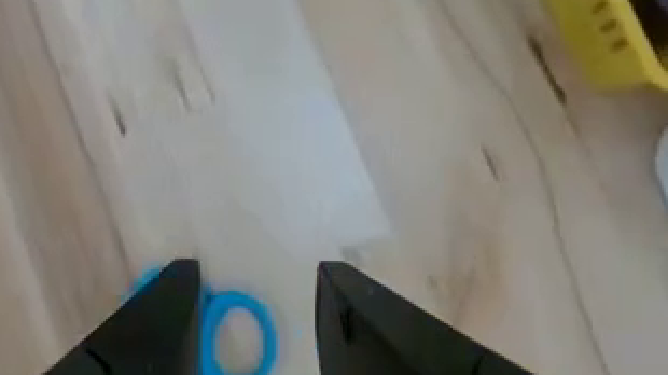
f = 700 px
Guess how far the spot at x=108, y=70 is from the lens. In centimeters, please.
I'd say 26.1 cm.
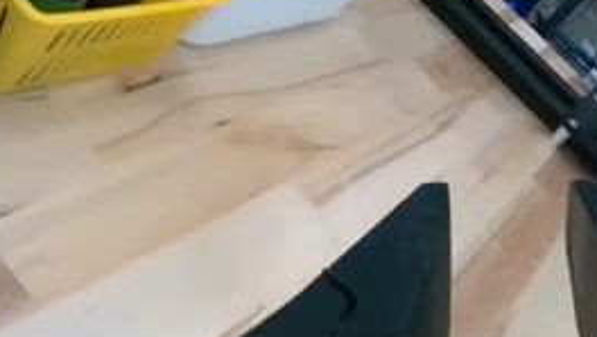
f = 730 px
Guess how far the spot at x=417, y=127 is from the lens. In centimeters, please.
I'd say 50.6 cm.
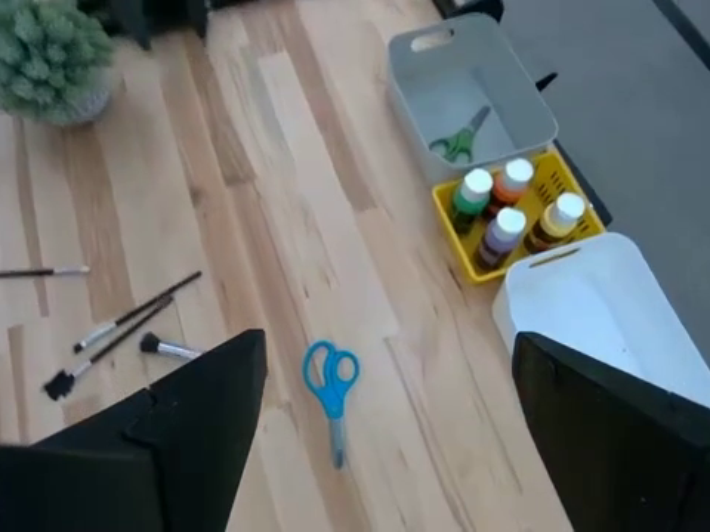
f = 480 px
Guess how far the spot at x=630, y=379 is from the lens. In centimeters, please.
I'd say 8.2 cm.
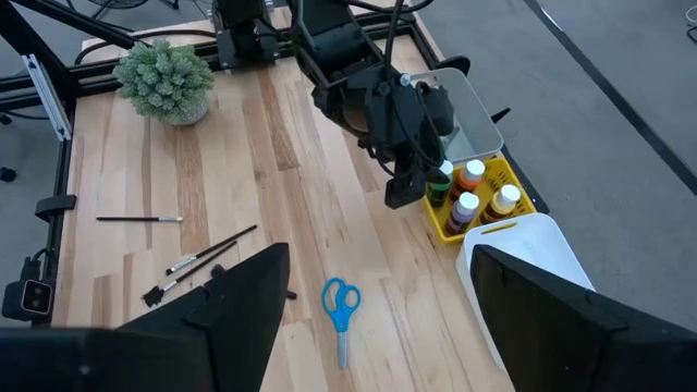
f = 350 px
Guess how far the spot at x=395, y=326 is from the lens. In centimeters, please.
I'd say 50.6 cm.
